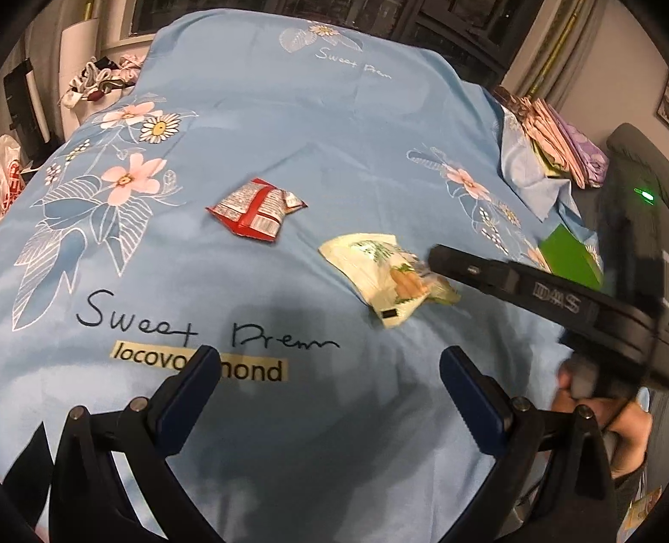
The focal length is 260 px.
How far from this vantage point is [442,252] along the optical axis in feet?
0.503

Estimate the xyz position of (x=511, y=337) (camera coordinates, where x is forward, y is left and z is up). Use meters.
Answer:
(0.211, -0.175, -0.065)

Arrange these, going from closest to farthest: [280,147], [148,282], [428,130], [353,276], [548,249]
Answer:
[148,282] < [353,276] < [280,147] < [548,249] < [428,130]

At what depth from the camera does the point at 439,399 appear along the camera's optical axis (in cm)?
15.2

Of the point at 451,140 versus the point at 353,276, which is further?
the point at 451,140

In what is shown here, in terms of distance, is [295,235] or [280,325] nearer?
[280,325]

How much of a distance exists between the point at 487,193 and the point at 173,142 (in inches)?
20.69

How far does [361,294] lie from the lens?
19.1 centimetres

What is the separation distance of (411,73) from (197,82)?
18.77 inches

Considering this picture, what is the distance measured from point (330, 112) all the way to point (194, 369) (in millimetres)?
478

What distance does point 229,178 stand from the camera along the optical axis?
23.0 cm

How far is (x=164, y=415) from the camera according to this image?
0.191ft

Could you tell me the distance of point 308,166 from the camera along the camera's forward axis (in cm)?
28.3

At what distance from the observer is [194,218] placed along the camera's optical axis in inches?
7.39

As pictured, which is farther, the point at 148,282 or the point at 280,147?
the point at 280,147

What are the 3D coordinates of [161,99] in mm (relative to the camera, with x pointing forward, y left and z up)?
(304, 296, 296)

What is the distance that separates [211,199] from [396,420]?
222 millimetres

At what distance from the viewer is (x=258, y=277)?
0.573 ft

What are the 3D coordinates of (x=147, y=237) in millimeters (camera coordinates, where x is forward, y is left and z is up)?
(161, 141, 26)

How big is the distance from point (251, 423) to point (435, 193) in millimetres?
354

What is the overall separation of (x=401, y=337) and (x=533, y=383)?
15.8 centimetres

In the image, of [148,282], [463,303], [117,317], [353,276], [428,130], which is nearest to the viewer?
[117,317]

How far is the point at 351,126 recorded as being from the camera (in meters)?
0.410
